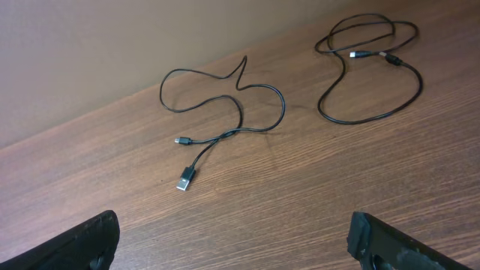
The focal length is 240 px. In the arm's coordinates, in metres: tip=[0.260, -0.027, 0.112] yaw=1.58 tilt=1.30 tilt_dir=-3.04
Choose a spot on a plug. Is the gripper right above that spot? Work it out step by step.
Plug: at (189, 172)
Spot straight below the gripper: below the image
Error right in the image ≈ -0.104 m
Error up in the image ≈ 0.147 m
Image right, in the arm's axes = (cos(yaw), sin(yaw)) = (cos(1.58), sin(1.58)) = (-0.009, 1.000)
Image up, in the arm's axes = (-sin(yaw), cos(yaw)) = (-1.000, -0.009)
Move = error right × image right + error up × image up = -0.104 × (-0.009, 1.000) + 0.147 × (-1.000, -0.009) = (-0.146, -0.105) m
Goal = tip + move = (0.260, -0.027) + (-0.146, -0.105) = (0.114, -0.132) m
Distance to move = √((-0.146)² + (-0.105)²) = 0.180 m
Lined up (within 0.02 m)? 0.180 ≥ 0.02, so no
